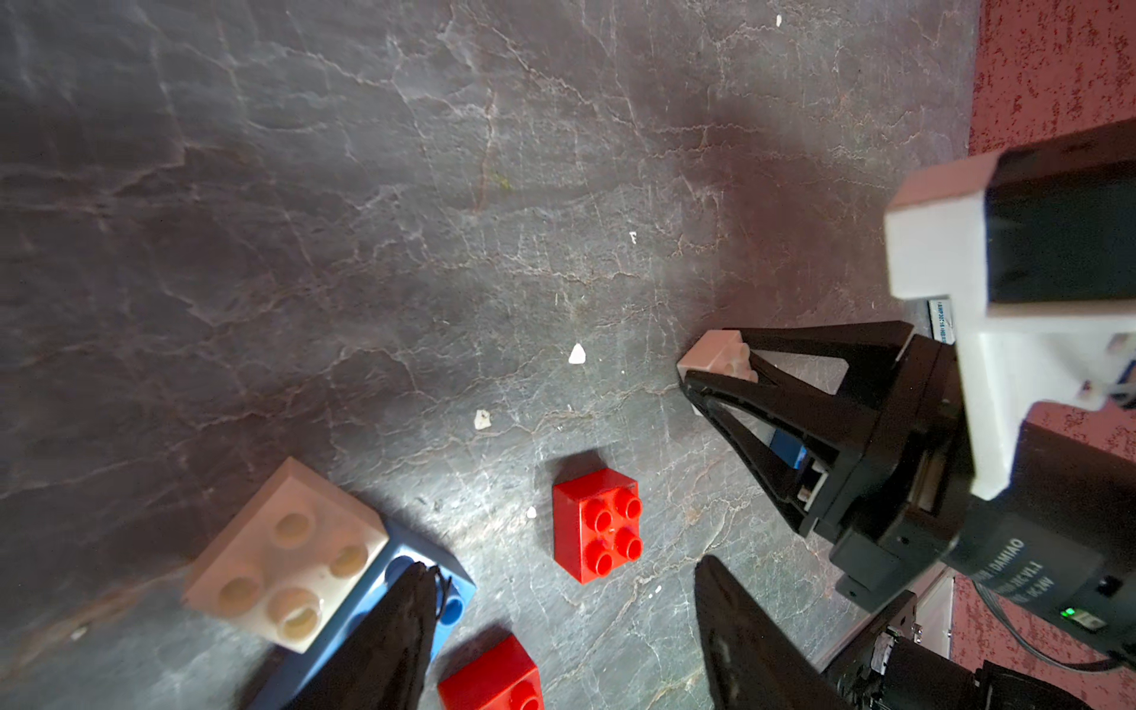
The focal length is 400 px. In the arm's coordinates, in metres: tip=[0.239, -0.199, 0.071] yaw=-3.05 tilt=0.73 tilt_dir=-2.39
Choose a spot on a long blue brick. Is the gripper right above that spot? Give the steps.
Long blue brick: pixel (458, 594)
Going straight down, the gripper lands at: (465, 494)
Offset right in the picture ~ -0.010 m
Offset up in the picture ~ -0.022 m
Picture right, in the arm's axes = (cos(yaw), sin(yaw)) = (cos(-3.05), sin(-3.05)) = (-0.996, -0.091)
Picture up, in the arm's axes = (-sin(yaw), cos(yaw)) = (0.091, -0.996)
Move = offset right * picture right + offset up * picture up = -0.010 * (-0.996, -0.091) + (-0.022) * (0.091, -0.996) = (0.008, 0.023) m
Target = tip + move = (0.239, -0.199) + (0.008, 0.023) = (0.247, -0.176) m
Length of the move = sqrt(0.008**2 + 0.023**2) = 0.024 m
Lined up (within 0.02 m)? 0.024 >= 0.02, so no
